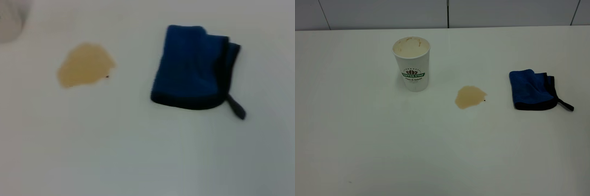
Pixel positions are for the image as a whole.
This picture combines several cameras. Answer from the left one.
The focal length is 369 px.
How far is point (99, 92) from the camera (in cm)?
52.1
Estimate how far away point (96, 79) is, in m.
0.529
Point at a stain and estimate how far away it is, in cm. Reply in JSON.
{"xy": [86, 65], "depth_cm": 53.8}
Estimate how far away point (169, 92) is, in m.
0.507
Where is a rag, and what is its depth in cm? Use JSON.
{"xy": [193, 76], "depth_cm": 51.4}
